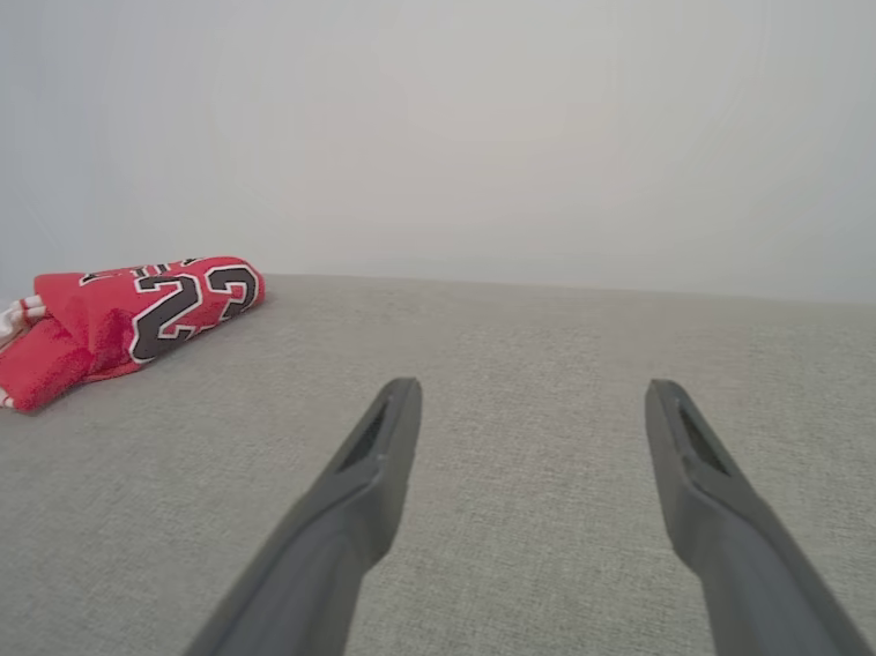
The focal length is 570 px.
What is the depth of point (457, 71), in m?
0.648
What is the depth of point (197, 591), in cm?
23.4
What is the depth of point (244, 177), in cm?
82.2
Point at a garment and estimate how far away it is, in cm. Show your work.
Pixel: (78, 335)
Edge pixels: (76, 272), (116, 376)
Size in the image = sqrt((116 - 76)^2 + (376 - 272)^2) = 111 px
Real size ≈ 8.1 cm
Distance from the camera = focal length * real size / size in the image = 570 * 8.1 / 111 = 41.6 cm
